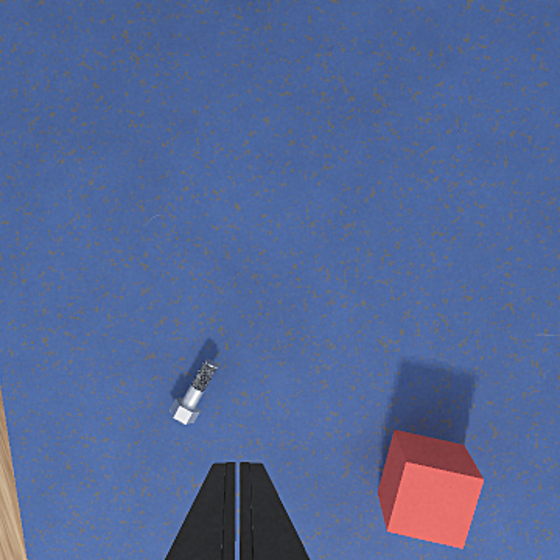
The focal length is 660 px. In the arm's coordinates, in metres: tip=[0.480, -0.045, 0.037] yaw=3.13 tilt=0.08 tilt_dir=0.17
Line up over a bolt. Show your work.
Bolt: pixel (189, 403)
Going straight down, the gripper lands at: (259, 347)
Gap right in the image ≈ -0.026 m
Gap up in the image ≈ -0.021 m
Image right, in the arm's axes = (cos(yaw), sin(yaw)) = (cos(3.13), sin(3.13)) = (-1.000, 0.012)
Image up, in the arm's axes = (-sin(yaw), cos(yaw)) = (-0.012, -1.000)
Move = gap right × image right + gap up × image up = -0.026 × (-1.000, 0.012) + (-0.021) × (-0.012, -1.000) = (0.026, 0.021) m
Target = tip + move = (0.480, -0.045) + (0.026, 0.021) = (0.506, -0.024) m
Length of the move = √(0.026² + 0.021²) = 0.033 m
Lined up to begin with (within 0.02 m)? 0.033 ≥ 0.02, so no
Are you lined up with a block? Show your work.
Block: pixel (430, 489)
Going straight down, the gripper lands at: (259, 347)
Gap right in the image ≈ 0.062 m
Gap up in the image ≈ -0.041 m
Image right, in the arm's axes = (cos(yaw), sin(yaw)) = (cos(3.13), sin(3.13)) = (-1.000, 0.012)
Image up, in the arm's axes = (-sin(yaw), cos(yaw)) = (-0.012, -1.000)
Move = gap right × image right + gap up × image up = 0.062 × (-1.000, 0.012) + (-0.041) × (-0.012, -1.000) = (-0.062, 0.042) m
Target = tip + move = (0.480, -0.045) + (-0.062, 0.042) = (0.418, -0.003) m
Length of the move = √((-0.062)² + 0.042²) = 0.075 m
Lined up (within 0.02 m)? 0.075 ≥ 0.02, so no
